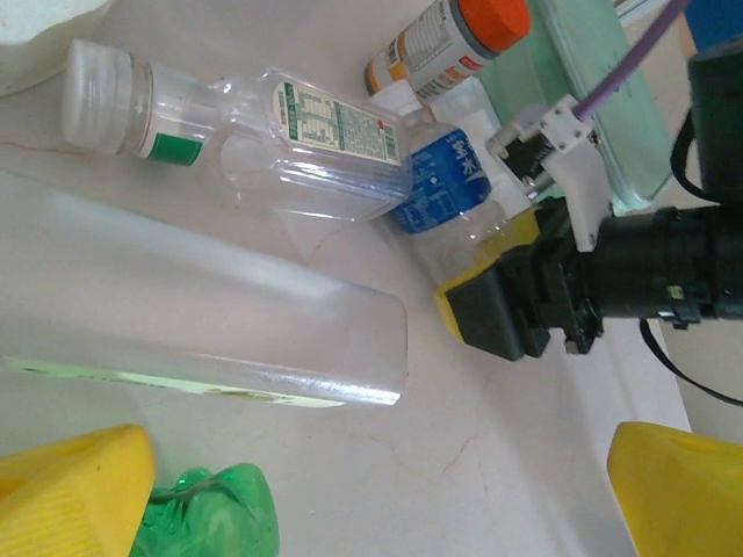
> After a left-right mirror of this image, would the red cap located at (x=496, y=20) sit in the left or right half?
Left
> Which side of the photo, bottom or top, should a crop start from so that the red cap located at (x=496, y=20) disappears before the green bottle located at (x=210, y=515)?
Top
> Which side edge, right or left, would the red cap located at (x=496, y=20) leave the frame through if it took the longest horizontal path out?
Left
